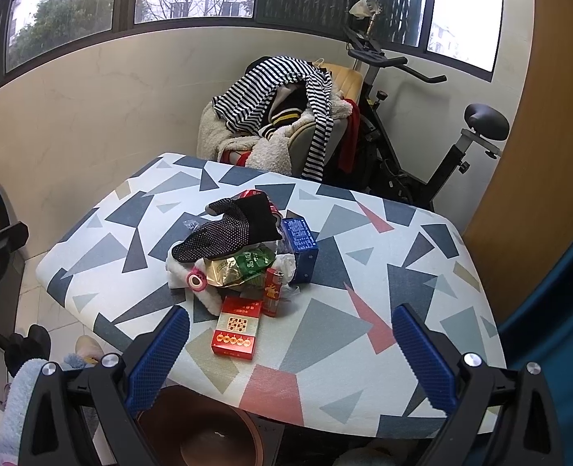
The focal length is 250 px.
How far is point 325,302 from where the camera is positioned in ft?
1.296

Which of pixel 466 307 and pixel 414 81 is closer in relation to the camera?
pixel 466 307

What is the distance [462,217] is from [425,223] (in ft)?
2.332

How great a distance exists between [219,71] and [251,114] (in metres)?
0.386

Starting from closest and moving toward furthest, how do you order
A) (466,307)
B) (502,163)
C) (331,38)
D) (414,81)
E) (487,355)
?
(487,355) < (466,307) < (502,163) < (414,81) < (331,38)

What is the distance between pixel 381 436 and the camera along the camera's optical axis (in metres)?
0.232

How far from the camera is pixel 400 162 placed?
132.8cm

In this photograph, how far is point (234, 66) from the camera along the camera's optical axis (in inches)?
41.24

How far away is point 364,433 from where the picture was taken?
0.237 meters

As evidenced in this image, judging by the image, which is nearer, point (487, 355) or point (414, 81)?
point (487, 355)

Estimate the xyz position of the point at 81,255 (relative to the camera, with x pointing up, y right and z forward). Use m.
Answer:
(-0.045, -0.436, 0.405)

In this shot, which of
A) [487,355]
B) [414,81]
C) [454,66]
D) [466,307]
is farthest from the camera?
[414,81]

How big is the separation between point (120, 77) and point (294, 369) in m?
1.254

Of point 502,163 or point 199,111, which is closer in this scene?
point 502,163

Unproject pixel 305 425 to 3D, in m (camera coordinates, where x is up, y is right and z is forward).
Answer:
(-0.242, 0.023, 0.249)

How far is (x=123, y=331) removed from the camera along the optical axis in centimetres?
30.8

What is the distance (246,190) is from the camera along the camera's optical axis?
2.096ft

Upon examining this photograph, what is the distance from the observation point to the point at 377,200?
659mm

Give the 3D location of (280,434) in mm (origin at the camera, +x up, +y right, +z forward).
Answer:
(-554, -20, 535)

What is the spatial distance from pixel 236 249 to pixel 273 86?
762 millimetres

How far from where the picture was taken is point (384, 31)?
122.8 centimetres

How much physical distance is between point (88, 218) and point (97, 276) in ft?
0.713

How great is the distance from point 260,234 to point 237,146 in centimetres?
70.3
